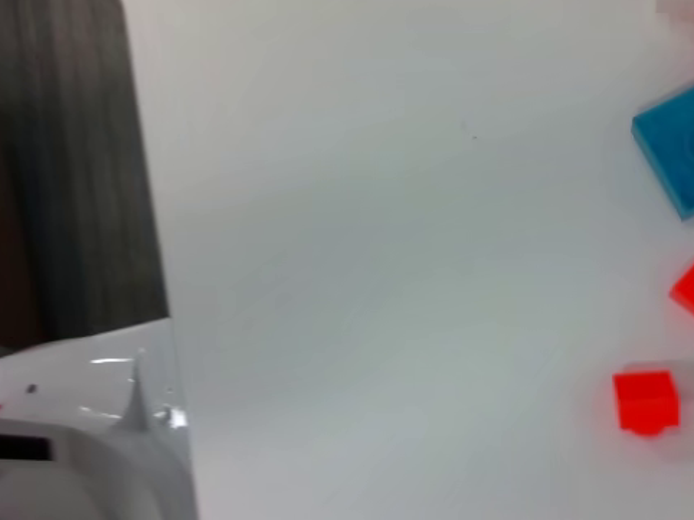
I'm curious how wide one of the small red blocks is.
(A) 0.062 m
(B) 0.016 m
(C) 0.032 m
(B) 0.016 m
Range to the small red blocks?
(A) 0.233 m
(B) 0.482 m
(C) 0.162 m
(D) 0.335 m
(A) 0.233 m
